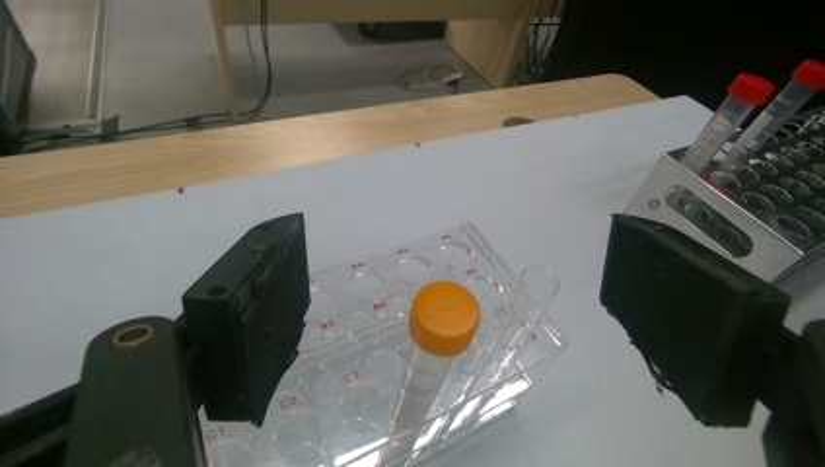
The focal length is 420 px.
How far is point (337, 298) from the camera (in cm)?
18.3
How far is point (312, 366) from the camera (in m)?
0.161
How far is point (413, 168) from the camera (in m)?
0.367
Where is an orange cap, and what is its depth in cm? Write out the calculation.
Pixel: (444, 314)
Edges: (437, 355), (451, 283)
Span in pixels = √((451 − 437)² + (355 − 283)²) = 73 px
Actual span ≈ 2.2 cm
Depth = focal length × actual span ÷ span in pixels = 420 × 2.2 ÷ 73 = 12.7 cm
